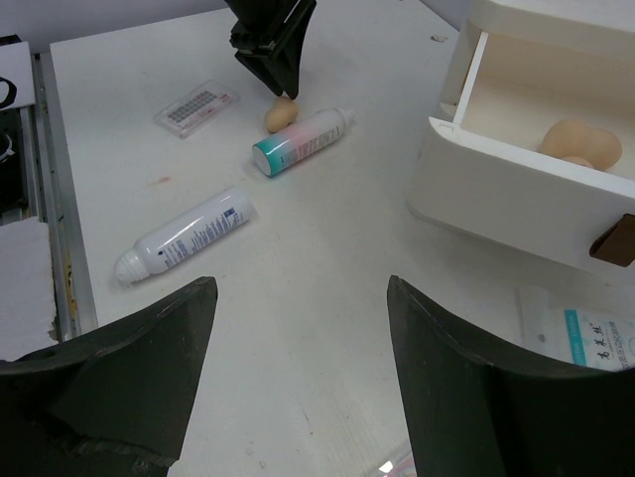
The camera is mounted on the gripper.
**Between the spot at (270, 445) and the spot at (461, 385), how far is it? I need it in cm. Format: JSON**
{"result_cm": 30.4}

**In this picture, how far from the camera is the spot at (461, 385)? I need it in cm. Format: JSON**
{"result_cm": 7.7}

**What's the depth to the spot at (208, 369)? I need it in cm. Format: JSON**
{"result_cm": 37.1}

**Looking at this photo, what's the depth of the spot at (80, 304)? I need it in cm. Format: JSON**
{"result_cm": 41.0}

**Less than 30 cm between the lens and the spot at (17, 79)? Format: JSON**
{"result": false}

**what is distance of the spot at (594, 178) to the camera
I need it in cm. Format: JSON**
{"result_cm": 22.1}

